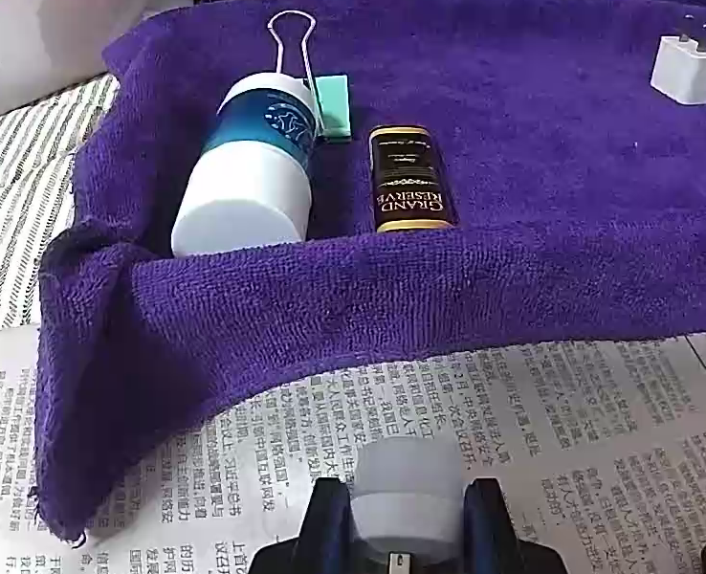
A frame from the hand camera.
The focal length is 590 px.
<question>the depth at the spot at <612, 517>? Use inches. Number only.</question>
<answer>4.6</answer>
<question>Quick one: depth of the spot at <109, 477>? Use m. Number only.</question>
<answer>0.122</answer>
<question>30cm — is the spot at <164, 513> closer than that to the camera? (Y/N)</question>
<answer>Y.</answer>
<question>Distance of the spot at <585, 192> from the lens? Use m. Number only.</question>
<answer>0.196</answer>
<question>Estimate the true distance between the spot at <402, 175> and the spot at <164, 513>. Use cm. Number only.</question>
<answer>12.2</answer>
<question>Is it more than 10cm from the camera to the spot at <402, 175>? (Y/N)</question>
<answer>Y.</answer>
